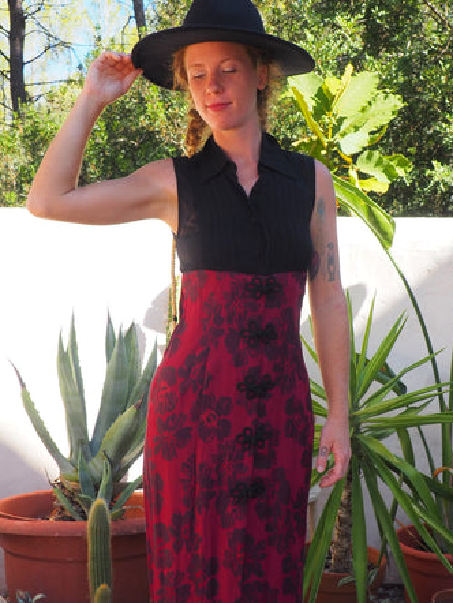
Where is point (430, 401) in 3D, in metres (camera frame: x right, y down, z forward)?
(0.67, 0.33, 2.73)

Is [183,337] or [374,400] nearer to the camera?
[183,337]

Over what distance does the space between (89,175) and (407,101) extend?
3620mm

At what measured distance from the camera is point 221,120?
1.84m

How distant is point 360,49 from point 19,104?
625 centimetres

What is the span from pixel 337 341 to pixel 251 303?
10.3 inches

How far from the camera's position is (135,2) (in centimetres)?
1151

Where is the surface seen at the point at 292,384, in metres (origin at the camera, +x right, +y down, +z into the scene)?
(0.15, 0.19, 1.87)

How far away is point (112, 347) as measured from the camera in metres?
2.83

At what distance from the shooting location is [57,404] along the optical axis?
309 cm

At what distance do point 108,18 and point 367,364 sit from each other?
52.0 feet

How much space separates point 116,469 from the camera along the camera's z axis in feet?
8.57

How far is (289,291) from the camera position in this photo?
1.89 m

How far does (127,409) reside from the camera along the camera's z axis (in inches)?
99.3

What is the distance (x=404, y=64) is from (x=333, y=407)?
6462 millimetres

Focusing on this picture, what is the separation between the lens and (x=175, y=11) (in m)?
8.84

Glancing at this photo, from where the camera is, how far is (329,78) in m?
4.75

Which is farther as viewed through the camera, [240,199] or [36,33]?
[36,33]

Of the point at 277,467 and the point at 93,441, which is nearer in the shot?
the point at 277,467

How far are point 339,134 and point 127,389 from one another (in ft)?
8.37

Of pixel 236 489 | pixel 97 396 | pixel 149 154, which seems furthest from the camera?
pixel 149 154

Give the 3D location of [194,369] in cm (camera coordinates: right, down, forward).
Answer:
(-7, 15, 184)

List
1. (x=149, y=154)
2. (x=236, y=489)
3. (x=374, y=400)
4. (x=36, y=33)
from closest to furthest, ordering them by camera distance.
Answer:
(x=236, y=489) < (x=374, y=400) < (x=149, y=154) < (x=36, y=33)
